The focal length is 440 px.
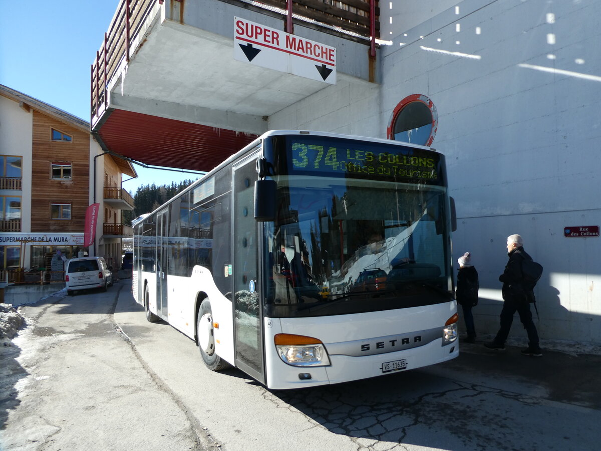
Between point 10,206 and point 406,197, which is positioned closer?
point 406,197

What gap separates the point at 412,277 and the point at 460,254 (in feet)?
13.5

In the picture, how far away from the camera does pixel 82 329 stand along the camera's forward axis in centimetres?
1023

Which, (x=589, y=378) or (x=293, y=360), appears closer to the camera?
(x=293, y=360)

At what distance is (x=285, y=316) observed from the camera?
13.6ft

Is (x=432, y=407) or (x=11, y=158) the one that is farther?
(x=11, y=158)

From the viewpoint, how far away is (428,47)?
9133mm

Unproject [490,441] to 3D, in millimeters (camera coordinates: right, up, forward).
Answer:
(1620, -1847, 3756)

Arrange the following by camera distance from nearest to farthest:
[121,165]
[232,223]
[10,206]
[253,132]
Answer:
1. [232,223]
2. [253,132]
3. [10,206]
4. [121,165]

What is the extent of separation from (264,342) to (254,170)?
5.85ft

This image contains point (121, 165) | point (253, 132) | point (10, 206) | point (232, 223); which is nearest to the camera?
point (232, 223)

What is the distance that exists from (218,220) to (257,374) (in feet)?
7.09

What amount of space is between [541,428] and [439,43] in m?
7.40

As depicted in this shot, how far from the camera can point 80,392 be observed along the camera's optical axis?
18.0 ft

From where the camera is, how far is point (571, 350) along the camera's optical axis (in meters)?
6.64

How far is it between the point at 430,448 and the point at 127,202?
1586 inches

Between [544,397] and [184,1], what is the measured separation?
8.28m

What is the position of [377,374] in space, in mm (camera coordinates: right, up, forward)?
(761, -1461, 4324)

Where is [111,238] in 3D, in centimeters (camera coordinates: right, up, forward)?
(-1679, -118, 3903)

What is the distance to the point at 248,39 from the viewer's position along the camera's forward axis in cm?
849

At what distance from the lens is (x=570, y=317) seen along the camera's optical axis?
676cm

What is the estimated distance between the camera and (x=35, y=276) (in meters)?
27.8

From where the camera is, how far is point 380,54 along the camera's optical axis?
10.4m
